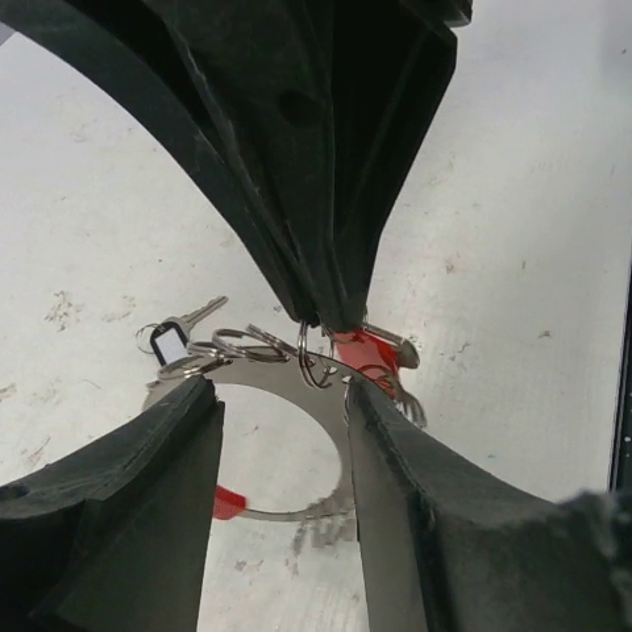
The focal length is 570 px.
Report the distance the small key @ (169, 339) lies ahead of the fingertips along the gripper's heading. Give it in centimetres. 13.7
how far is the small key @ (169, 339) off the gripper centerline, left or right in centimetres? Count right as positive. -7.9
